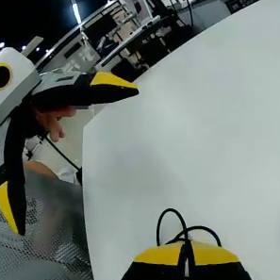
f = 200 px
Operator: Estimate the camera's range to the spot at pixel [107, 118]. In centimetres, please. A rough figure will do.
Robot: 47 centimetres
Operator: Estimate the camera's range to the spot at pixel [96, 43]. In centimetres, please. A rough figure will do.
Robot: 348 centimetres
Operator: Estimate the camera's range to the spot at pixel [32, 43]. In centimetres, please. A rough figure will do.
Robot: 420 centimetres
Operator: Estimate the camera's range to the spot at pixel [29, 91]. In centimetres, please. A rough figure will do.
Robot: 21 centimetres
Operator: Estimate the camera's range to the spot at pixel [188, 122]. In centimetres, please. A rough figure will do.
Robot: 24 centimetres
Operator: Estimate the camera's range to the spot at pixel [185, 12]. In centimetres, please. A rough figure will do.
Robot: 206 centimetres
